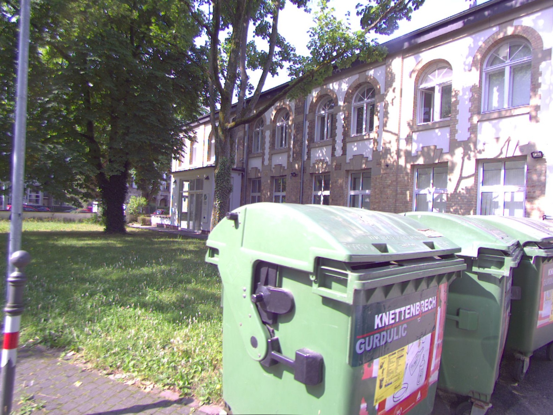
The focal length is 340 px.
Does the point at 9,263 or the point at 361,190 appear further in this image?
the point at 361,190

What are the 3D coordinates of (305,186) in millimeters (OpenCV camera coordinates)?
(1432, -1025, 17043)

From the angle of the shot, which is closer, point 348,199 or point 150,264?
point 150,264

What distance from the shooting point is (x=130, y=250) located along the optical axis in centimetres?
1079

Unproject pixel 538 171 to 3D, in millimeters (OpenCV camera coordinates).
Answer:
(7505, -984, 10072)

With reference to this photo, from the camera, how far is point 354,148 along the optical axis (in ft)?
49.3

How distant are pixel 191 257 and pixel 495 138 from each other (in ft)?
32.7

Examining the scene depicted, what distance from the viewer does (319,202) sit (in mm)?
16710

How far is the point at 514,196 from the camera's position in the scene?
11.1 metres

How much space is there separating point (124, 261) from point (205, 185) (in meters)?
13.3

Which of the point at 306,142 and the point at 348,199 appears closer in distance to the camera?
the point at 348,199

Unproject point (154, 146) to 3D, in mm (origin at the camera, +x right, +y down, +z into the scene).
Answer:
(-4917, -2379, 13538)

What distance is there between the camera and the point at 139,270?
263 inches

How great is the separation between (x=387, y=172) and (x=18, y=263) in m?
12.4

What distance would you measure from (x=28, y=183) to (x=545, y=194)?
56.2 ft

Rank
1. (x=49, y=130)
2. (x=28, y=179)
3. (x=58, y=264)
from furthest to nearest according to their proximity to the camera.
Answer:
1. (x=49, y=130)
2. (x=28, y=179)
3. (x=58, y=264)

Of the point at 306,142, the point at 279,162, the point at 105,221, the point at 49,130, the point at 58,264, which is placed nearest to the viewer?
the point at 58,264

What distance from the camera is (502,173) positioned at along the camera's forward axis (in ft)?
37.3

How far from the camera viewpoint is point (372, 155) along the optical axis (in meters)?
14.4

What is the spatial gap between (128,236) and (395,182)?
11.9 meters

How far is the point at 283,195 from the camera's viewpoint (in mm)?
19083

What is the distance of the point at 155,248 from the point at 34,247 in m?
3.53

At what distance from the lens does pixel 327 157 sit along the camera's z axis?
16.2 m
